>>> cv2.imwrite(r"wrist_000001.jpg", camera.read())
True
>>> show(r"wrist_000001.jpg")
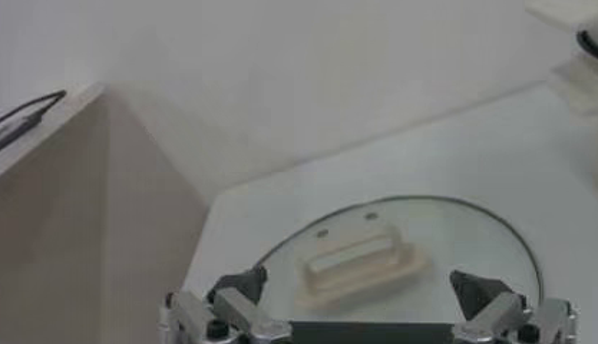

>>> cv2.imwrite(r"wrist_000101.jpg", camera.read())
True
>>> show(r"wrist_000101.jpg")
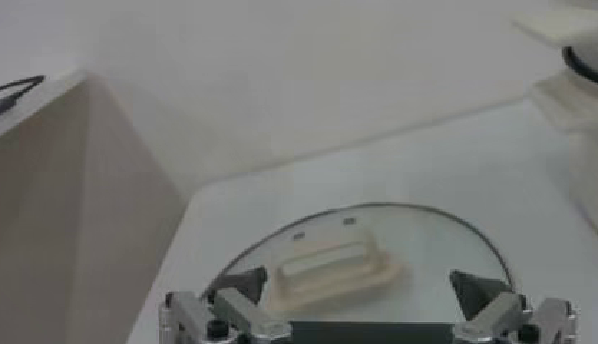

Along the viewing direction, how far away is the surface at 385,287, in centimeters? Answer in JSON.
{"estimate_cm": 40.0}

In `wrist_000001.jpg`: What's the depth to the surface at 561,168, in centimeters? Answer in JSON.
{"estimate_cm": 44.7}

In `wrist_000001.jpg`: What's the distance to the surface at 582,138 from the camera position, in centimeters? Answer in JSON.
{"estimate_cm": 47.2}

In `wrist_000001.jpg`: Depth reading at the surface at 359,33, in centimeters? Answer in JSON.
{"estimate_cm": 59.5}

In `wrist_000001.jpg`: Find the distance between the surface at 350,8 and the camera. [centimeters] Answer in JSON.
{"estimate_cm": 58.2}

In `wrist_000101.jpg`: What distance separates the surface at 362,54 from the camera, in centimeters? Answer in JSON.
{"estimate_cm": 60.0}

